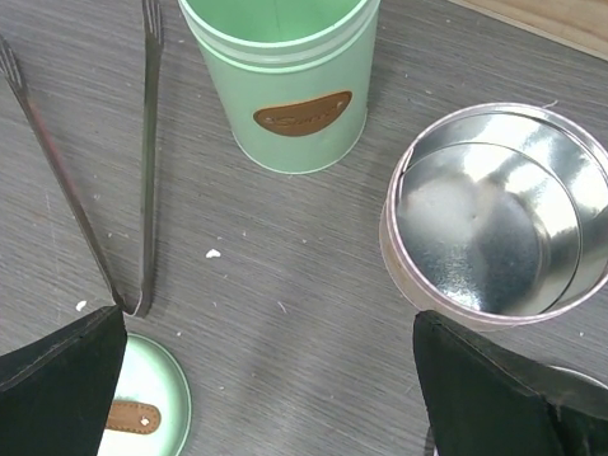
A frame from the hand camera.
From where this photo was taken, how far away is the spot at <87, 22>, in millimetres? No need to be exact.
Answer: 431 mm
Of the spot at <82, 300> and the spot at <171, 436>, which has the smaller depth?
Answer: The spot at <171, 436>
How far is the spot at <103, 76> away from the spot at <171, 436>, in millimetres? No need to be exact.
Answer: 293 mm
